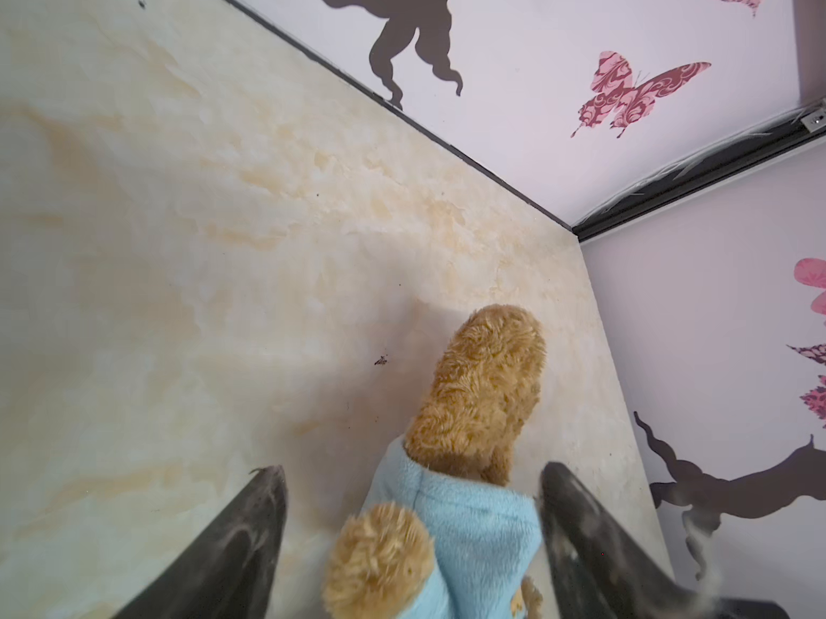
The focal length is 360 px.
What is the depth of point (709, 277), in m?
0.66
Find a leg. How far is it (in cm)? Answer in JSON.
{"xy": [479, 388], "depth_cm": 23.1}
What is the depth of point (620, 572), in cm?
6.2
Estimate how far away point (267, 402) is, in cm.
23.4
